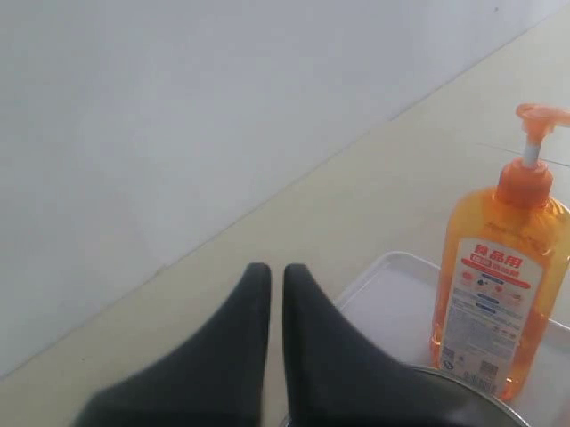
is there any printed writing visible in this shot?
Yes, there's printed text on the orange bottle's label.
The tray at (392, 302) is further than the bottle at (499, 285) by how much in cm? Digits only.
19.4
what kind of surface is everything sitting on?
A plain beige surface, probably a tabletop, with a pale tray on it.
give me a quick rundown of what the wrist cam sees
An orange pump bottle with a printed label stands on a pale tray at the right. Part of a round, dark-rimmed object shows at the bottom, next to the dark gripper fingers. The left side is mostly bare, with a beige surface and a plain whitish area beyond it.
